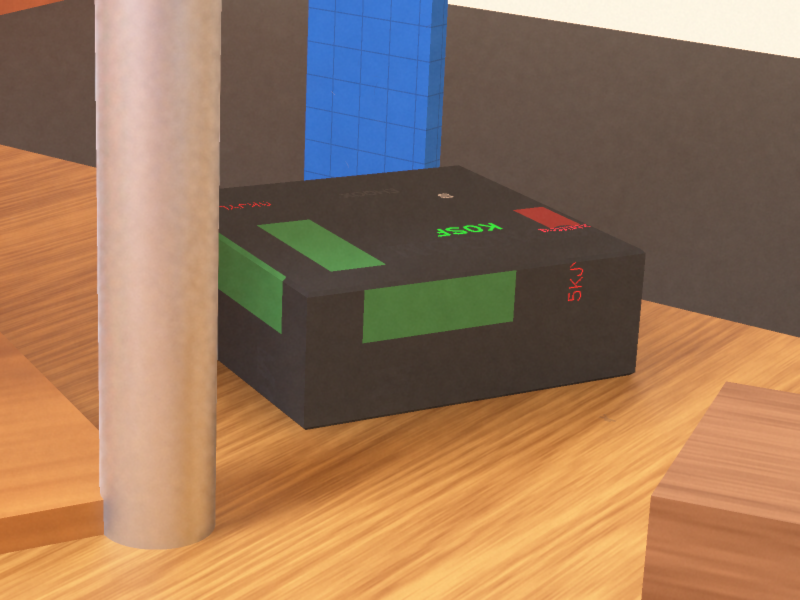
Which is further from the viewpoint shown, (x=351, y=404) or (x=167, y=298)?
(x=351, y=404)

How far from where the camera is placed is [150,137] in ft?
0.941

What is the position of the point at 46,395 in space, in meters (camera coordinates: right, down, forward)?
(-0.068, 0.019, 0.356)

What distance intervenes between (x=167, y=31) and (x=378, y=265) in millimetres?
100

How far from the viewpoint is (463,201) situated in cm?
42.0

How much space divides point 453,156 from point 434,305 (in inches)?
127.16

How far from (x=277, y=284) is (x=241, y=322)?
0.021 meters

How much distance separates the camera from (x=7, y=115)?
375.3cm

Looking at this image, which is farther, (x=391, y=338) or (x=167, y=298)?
(x=391, y=338)

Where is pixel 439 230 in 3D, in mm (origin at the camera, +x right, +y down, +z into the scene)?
(9, -15, 396)

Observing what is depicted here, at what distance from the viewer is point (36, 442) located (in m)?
0.334

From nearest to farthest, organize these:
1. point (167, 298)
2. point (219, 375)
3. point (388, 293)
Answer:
point (167, 298), point (388, 293), point (219, 375)

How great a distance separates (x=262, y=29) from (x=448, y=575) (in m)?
4.576

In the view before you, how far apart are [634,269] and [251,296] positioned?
0.268ft

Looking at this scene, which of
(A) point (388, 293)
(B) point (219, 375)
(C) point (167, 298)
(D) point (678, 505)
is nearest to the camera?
(D) point (678, 505)

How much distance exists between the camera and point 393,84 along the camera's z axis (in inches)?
84.06

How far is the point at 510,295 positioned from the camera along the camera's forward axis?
0.375 metres

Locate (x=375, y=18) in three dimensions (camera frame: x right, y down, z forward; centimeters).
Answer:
(-2.8, -32.6, 212.8)

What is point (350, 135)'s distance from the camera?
2.189 metres

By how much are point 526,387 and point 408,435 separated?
0.115 feet

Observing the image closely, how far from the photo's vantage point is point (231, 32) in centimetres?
474.3

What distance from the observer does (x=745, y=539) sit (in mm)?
227
